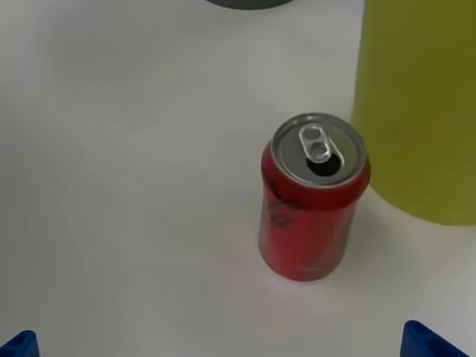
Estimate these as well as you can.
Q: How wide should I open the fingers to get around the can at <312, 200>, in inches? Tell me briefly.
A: The can at <312, 200> is roughly 2.1 inches across.
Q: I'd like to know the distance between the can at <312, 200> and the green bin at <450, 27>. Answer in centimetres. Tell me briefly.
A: The distance from the can at <312, 200> to the green bin at <450, 27> is 11.3 centimetres.
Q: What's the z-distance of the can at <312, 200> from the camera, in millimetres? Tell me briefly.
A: From where the picture was taken, the can at <312, 200> is about 274 millimetres away.
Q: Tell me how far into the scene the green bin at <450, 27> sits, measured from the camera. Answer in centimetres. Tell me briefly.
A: The green bin at <450, 27> is at a depth of 25.2 centimetres.
